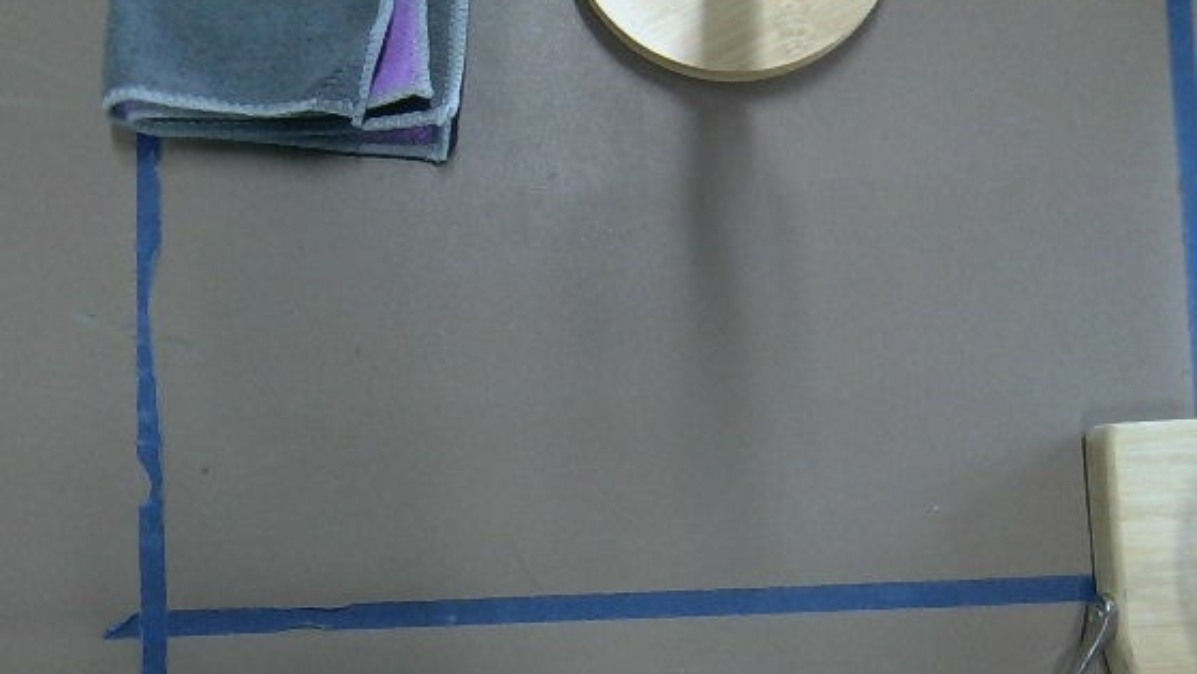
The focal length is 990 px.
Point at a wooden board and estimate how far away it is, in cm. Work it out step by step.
Pixel: (700, 24)
Endpoints: (610, 26), (858, 26)
Size in pixels = 858 - 610 = 248 px
Actual size ≈ 9.3 cm
Depth = focal length · actual size / size in pixels = 990 · 9.3 / 248 = 37.1 cm
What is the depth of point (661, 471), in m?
0.375
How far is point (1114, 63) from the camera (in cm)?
38.0
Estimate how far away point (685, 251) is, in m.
0.379
